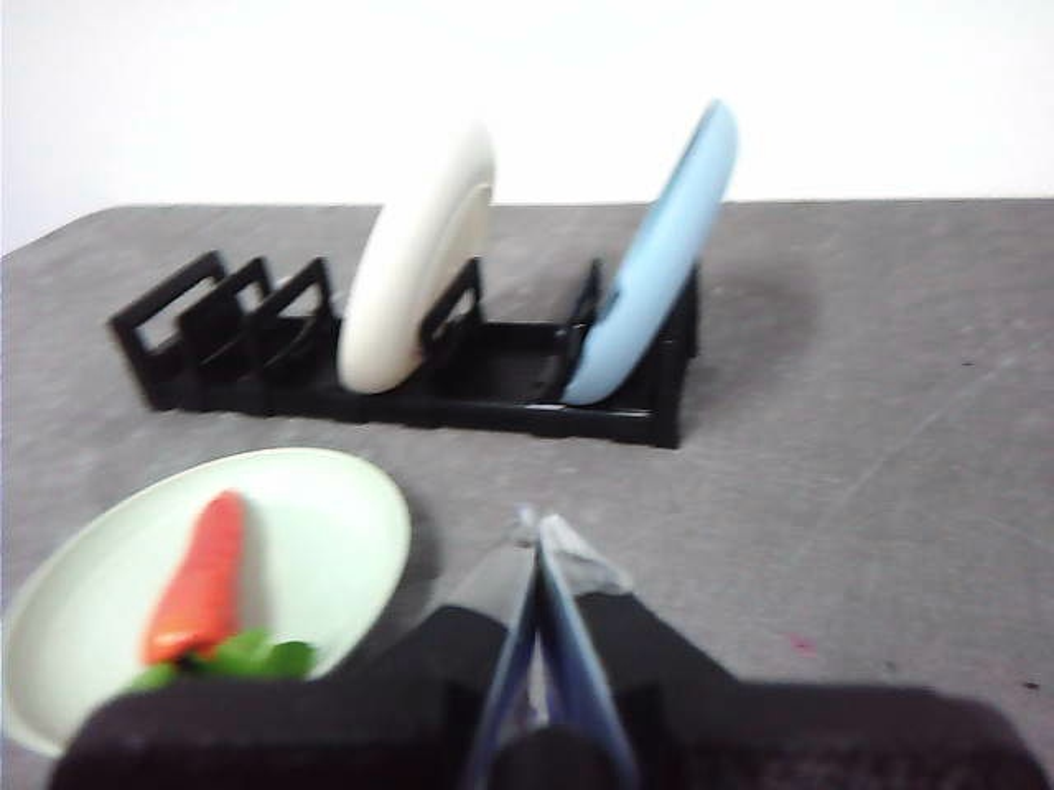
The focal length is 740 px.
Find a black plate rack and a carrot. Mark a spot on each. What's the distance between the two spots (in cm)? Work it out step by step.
Black plate rack: pixel (261, 361), depth ≈ 52.7 cm
Carrot: pixel (195, 616), depth ≈ 34.1 cm
Gap in the image plane ≈ 13.1 cm
Depth gap = 52.7 − 34.1 = 18.6 cm
Distance = √(gap in the image plane² + depth gap²) = √(13.1² + 18.6²) = 22.8 cm
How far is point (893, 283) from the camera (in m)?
0.58
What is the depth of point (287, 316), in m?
0.59
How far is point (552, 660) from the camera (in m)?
0.11
